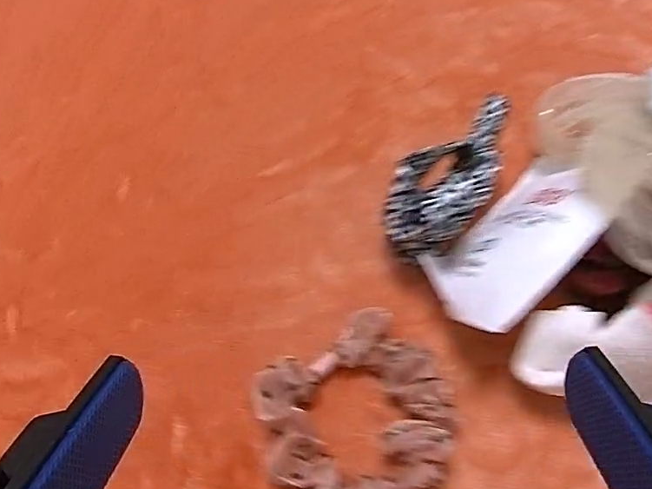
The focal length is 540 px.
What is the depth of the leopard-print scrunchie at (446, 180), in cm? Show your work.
Physical span ≈ 3.3 cm
Edge pixels: (421, 149), (483, 206)
Apparent span = √((483 - 421)² + (206 - 149)²) = 84 px
Depth = focal length × physical span / apparent span = 540 × 3.3 / 84 = 21.2 cm
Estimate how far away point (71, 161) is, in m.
0.247
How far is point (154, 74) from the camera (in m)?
0.286
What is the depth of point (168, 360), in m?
0.193
